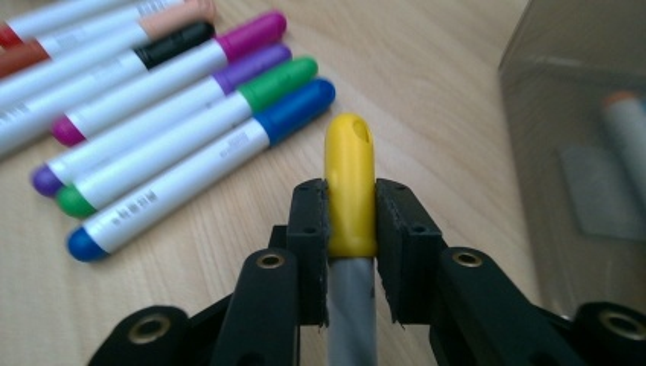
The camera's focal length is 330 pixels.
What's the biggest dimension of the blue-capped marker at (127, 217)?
13.4 centimetres
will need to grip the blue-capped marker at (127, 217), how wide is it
1.4 centimetres
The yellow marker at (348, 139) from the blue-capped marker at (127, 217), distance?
9.1 centimetres
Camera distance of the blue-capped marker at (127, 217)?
12.9 centimetres
